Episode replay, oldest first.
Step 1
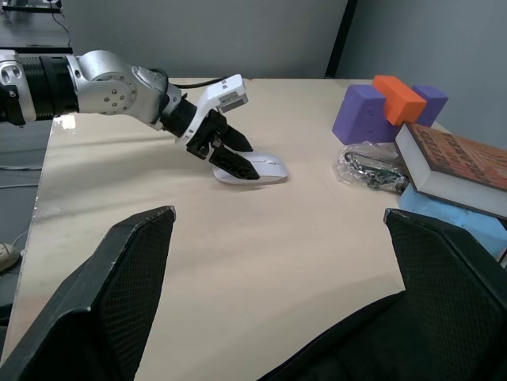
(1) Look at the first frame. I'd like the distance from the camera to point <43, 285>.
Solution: 28 cm
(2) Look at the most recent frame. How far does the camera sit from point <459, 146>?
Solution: 48 cm
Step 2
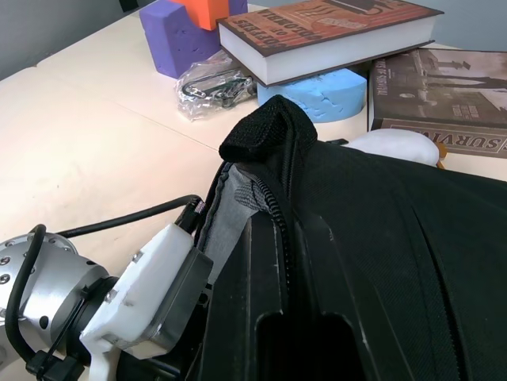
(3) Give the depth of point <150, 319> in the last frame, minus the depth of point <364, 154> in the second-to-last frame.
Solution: -43 cm
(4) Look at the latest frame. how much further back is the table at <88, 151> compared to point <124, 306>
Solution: 29 cm
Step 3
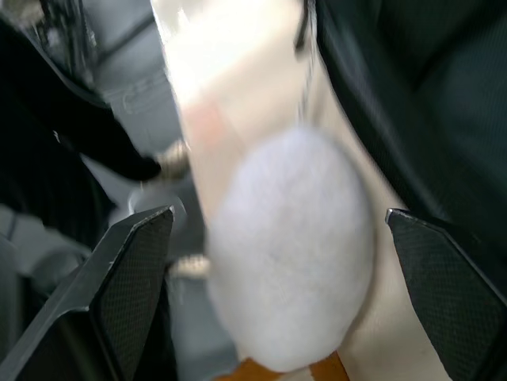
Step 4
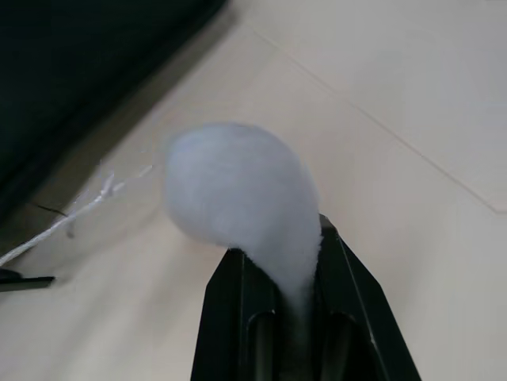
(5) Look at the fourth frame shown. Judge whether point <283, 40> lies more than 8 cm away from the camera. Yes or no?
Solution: yes
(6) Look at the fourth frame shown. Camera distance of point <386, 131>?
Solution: 19 cm
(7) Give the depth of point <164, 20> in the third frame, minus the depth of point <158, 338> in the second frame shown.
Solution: 19 cm
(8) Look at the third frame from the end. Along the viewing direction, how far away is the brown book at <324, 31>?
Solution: 41 cm
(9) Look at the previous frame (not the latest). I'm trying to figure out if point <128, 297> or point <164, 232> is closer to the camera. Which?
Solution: point <128, 297>
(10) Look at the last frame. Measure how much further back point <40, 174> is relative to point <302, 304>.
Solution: 6 cm
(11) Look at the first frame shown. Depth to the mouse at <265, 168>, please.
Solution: 45 cm
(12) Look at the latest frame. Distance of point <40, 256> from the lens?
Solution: 13 cm
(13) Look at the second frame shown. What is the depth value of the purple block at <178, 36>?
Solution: 46 cm
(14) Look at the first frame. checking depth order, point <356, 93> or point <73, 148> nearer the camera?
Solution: point <73, 148>
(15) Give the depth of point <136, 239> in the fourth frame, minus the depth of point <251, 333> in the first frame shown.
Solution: -15 cm
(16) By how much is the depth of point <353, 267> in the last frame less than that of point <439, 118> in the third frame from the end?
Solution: 28 cm
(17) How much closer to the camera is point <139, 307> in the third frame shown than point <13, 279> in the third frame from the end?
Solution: 10 cm
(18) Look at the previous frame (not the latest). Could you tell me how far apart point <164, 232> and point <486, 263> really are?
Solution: 8 cm
